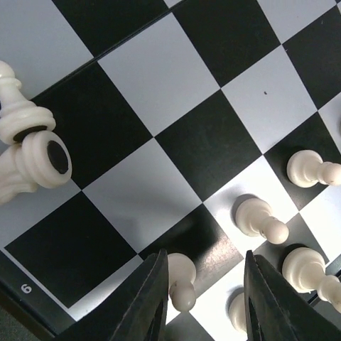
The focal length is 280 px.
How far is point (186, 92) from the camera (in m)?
0.10
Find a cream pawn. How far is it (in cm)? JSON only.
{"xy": [180, 279], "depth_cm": 10.2}
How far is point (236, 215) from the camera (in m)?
0.11
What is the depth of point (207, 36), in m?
0.10
